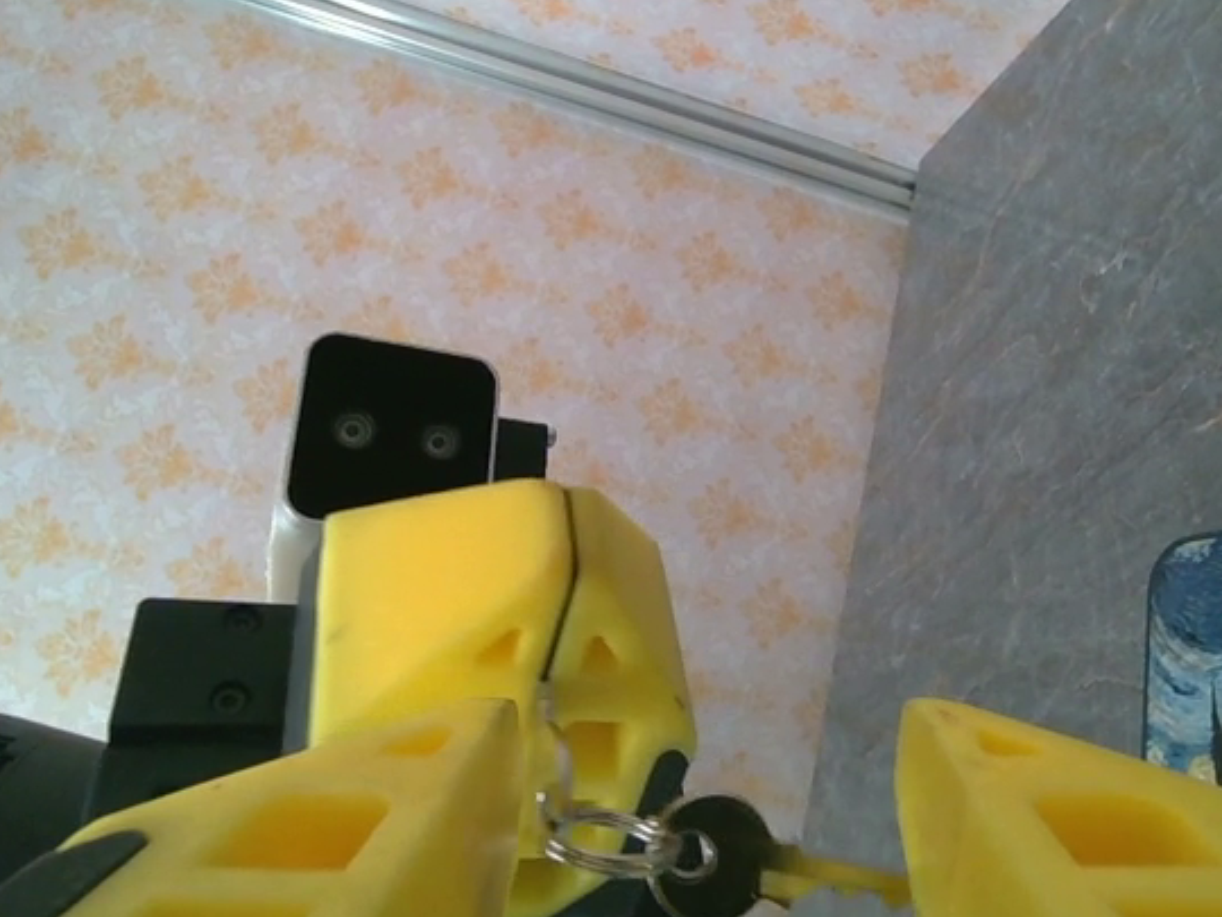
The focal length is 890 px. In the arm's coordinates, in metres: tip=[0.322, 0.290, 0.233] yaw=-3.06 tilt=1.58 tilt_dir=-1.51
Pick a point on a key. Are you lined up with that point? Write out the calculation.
Key: at (707, 881)
Spot straight below the gripper: right of the picture
Gap right in the picture ≈ -0.063 m
Gap up in the picture ≈ 0.034 m
Picture right, in the arm's axes = (cos(yaw), sin(yaw)) = (cos(-3.06), sin(-3.06)) = (-0.997, -0.082)
Picture up, in the arm's axes = (-sin(yaw), cos(yaw)) = (0.082, -0.997)
Move = gap right × picture right + gap up × picture up = -0.063 × (-0.997, -0.082) + 0.034 × (0.082, -0.997) = (0.066, -0.029) m
New position = tip + move = (0.322, 0.290) + (0.066, -0.029) = (0.388, 0.261) m
Distance to move = √(0.066² + (-0.029)²) = 0.072 m
Lined up (within 0.02 m)? 0.072 ≥ 0.02, so no
